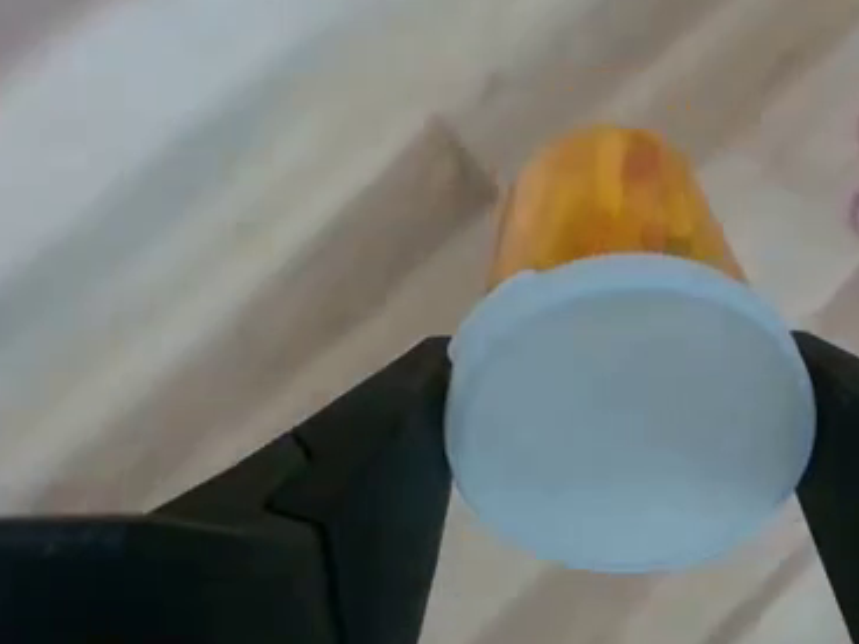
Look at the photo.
Query: Estimate the distance from the fingertips to the white cap at (630,406). Answer in mm. Just the number.
Result: 20
